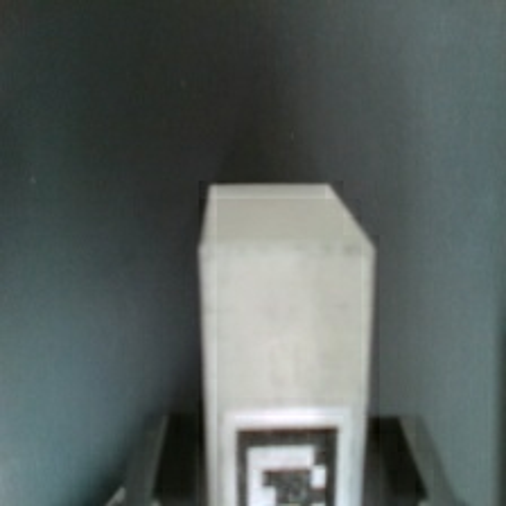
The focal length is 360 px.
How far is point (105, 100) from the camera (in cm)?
8.4
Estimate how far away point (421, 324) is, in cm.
9.9
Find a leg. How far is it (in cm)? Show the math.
Location: (283, 294)
Opposite edges: (202, 345), (369, 345)
Size in pixels = 369 - 202 = 167 px
Actual size ≈ 3.1 cm
Depth = focal length · actual size / size in pixels = 360 · 3.1 / 167 = 6.7 cm
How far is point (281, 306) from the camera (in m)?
0.063
